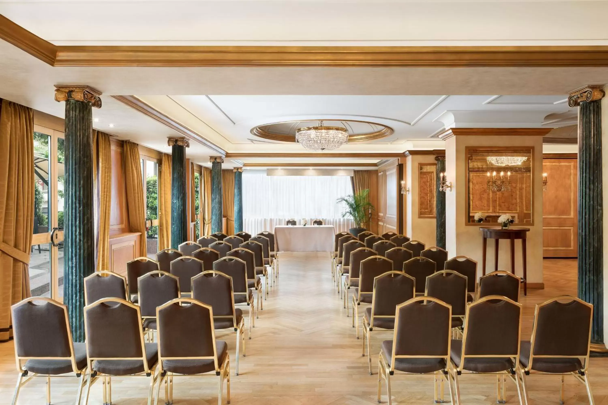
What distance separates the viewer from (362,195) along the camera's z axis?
1522 centimetres

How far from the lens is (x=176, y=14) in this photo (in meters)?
3.61

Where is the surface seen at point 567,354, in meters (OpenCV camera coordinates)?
(1.79, 1.03, 2.83)

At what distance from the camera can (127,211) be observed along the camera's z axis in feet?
29.1

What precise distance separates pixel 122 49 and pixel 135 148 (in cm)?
554

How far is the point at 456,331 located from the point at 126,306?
332 centimetres

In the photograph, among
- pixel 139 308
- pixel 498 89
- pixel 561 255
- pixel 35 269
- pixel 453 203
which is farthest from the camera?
pixel 561 255

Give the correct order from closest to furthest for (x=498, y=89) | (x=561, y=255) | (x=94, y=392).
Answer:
(x=94, y=392)
(x=498, y=89)
(x=561, y=255)

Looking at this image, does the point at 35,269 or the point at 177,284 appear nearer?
the point at 177,284

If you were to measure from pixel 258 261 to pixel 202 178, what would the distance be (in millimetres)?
9338

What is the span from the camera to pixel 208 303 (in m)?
3.88

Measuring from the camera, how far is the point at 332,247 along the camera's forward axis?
1317 centimetres

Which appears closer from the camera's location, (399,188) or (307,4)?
(307,4)

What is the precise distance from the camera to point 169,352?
9.25ft

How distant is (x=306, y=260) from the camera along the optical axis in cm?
1116

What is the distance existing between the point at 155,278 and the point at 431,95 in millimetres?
3888

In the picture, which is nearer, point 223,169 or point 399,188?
point 399,188

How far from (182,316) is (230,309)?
115cm

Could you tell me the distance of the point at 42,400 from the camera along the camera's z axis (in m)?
3.24

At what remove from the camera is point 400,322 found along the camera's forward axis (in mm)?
2812

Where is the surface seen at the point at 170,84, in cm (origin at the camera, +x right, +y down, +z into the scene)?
(-136, -121, 429)

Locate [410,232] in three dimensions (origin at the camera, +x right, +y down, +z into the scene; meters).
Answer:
(2.84, 0.81, 11.16)

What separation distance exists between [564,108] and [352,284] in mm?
4416
